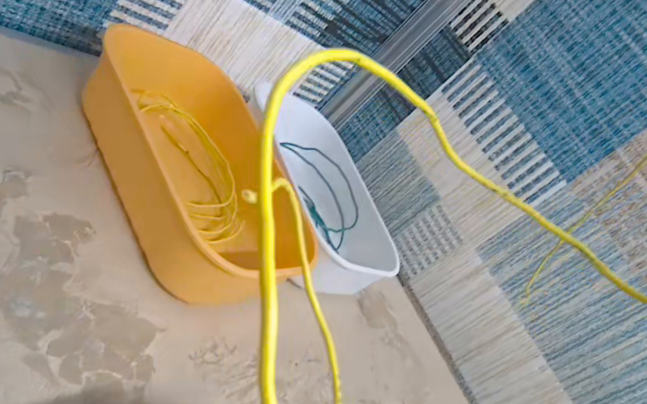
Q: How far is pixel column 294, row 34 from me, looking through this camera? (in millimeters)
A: Estimated at 711 millimeters.
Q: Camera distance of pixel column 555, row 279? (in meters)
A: It's about 0.711 meters away.
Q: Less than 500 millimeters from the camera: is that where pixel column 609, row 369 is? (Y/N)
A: N.
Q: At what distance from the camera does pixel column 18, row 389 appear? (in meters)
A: About 0.277 meters.
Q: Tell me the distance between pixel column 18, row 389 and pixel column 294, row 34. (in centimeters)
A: About 54.4 centimeters.
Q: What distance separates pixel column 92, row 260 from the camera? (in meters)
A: Somewhere near 0.368 meters.
